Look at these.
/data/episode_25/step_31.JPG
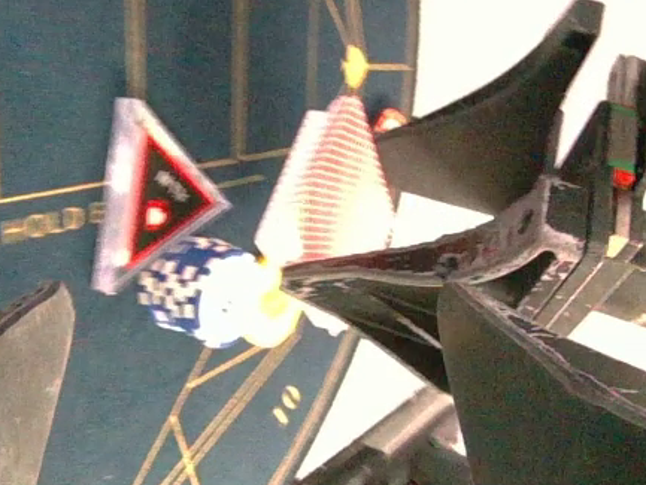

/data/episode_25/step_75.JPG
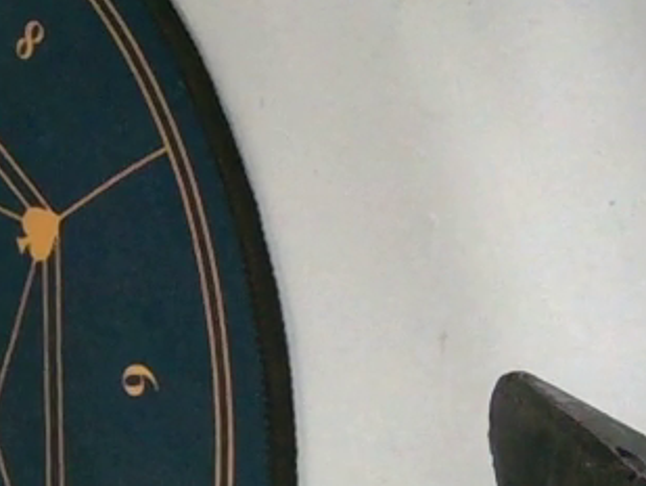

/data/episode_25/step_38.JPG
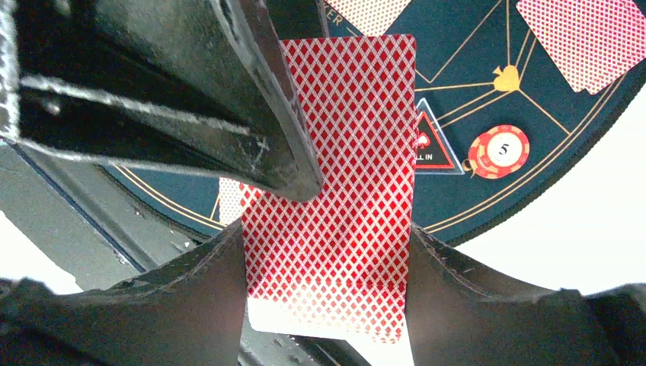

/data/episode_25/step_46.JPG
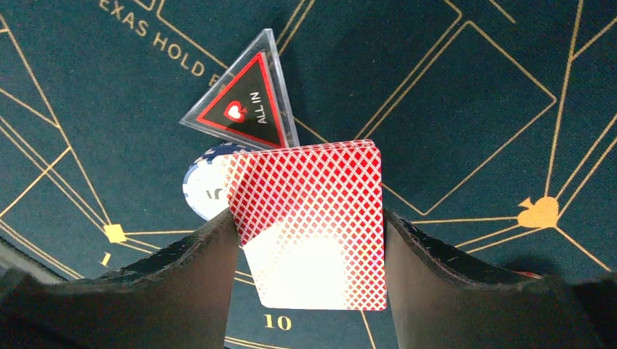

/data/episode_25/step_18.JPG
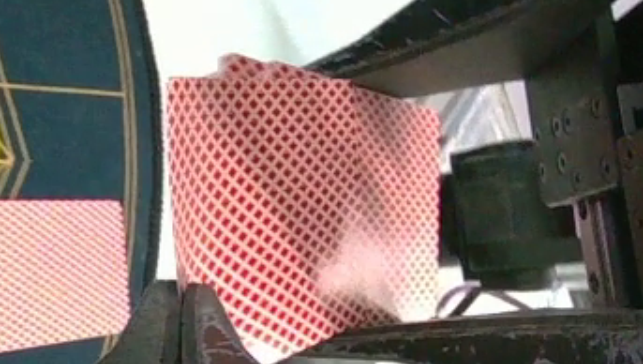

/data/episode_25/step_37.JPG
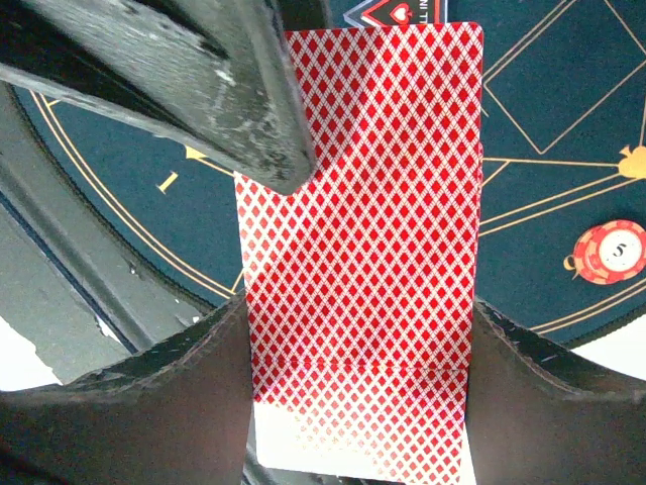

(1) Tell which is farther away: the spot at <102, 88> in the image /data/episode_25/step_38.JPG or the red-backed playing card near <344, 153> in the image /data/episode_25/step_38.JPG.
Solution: The red-backed playing card near <344, 153> in the image /data/episode_25/step_38.JPG lies farther out.
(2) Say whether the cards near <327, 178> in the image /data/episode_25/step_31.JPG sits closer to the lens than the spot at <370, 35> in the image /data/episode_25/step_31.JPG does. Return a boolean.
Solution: true
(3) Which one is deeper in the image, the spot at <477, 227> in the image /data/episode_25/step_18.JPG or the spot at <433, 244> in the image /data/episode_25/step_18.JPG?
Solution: Probably the spot at <477, 227> in the image /data/episode_25/step_18.JPG.
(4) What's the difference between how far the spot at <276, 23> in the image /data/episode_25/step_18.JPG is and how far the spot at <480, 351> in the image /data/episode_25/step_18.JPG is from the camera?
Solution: The spot at <276, 23> in the image /data/episode_25/step_18.JPG is 13.4 in farther back.
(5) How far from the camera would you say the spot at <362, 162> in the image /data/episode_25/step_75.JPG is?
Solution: It's about 11.8 in away.
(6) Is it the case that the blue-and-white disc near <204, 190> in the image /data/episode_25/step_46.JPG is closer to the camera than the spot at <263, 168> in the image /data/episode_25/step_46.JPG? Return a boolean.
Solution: false
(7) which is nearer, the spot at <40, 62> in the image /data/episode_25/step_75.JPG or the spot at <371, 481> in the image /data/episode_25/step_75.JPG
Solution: The spot at <371, 481> in the image /data/episode_25/step_75.JPG is closer.
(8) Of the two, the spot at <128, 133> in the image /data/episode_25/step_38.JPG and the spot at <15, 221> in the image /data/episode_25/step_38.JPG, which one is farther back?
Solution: The spot at <15, 221> in the image /data/episode_25/step_38.JPG is deeper.
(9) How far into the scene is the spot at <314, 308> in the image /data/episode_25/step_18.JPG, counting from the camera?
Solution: Around 7.6 in.
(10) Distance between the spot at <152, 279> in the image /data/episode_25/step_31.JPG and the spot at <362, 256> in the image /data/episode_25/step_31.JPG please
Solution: Best guess: 3.4 in.
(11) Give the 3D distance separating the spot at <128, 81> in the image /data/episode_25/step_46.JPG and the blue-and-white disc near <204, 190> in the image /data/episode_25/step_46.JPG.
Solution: approx 3.2 in
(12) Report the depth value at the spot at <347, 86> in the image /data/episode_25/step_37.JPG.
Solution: That's 4.1 in.
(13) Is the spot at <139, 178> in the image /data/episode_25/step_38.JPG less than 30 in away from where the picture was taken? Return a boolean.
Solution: true
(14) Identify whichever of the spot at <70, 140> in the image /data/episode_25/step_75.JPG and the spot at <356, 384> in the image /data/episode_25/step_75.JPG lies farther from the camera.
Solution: That's the spot at <70, 140> in the image /data/episode_25/step_75.JPG.
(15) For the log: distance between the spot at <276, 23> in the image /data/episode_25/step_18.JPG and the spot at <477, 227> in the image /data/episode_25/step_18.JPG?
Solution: 7.0 in
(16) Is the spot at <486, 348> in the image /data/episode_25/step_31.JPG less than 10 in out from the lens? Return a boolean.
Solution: true
